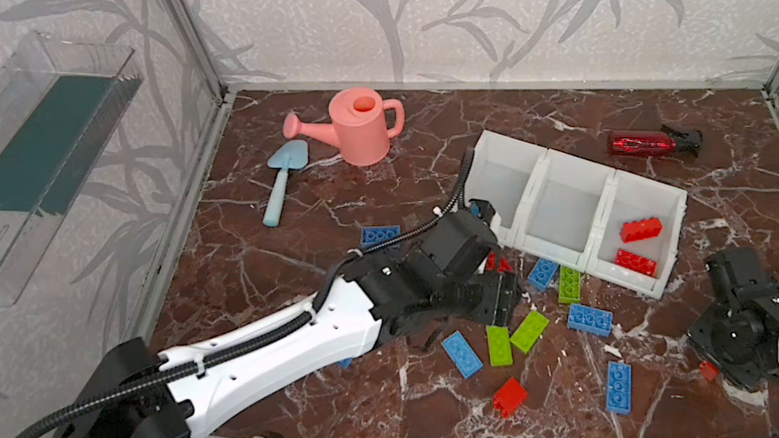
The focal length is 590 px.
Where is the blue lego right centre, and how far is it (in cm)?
(581, 318), 89.7 cm
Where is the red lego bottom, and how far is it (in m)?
(511, 394), 0.816 m
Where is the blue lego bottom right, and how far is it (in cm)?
(620, 374), 84.0 cm
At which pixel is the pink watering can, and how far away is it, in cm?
(363, 125), 102.6 cm
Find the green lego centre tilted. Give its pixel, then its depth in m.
(528, 331), 0.893 m
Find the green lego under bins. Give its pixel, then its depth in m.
(569, 279), 0.935 m
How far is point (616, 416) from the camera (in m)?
0.824
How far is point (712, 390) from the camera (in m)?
0.848
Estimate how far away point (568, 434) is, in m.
0.809
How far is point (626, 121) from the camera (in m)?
1.176
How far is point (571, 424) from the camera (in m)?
0.817
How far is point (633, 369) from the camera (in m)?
0.846
